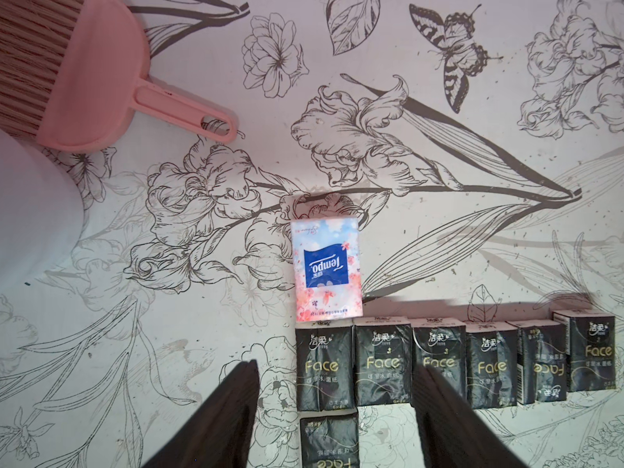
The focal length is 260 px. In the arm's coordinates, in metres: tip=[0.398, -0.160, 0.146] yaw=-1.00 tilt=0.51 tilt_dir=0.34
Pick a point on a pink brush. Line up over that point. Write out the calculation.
Pink brush: pixel (70, 108)
Where the gripper would land: (322, 302)
Gap right in the image ≈ -0.191 m
Gap up in the image ≈ 0.142 m
Image right, in the arm's axes = (cos(yaw), sin(yaw)) = (cos(-1.00), sin(-1.00)) = (0.540, -0.841)
Image up, in the arm's axes = (-sin(yaw), cos(yaw)) = (0.841, 0.540)
Move = gap right × image right + gap up × image up = -0.191 × (0.540, -0.841) + 0.142 × (0.841, 0.540) = (0.016, 0.237) m
Goal = tip + move = (0.398, -0.160) + (0.016, 0.237) = (0.414, 0.077) m
Distance to move = √(0.016² + 0.237²) = 0.238 m
Lined up to begin with (within 0.02 m)? 0.238 ≥ 0.02, so no
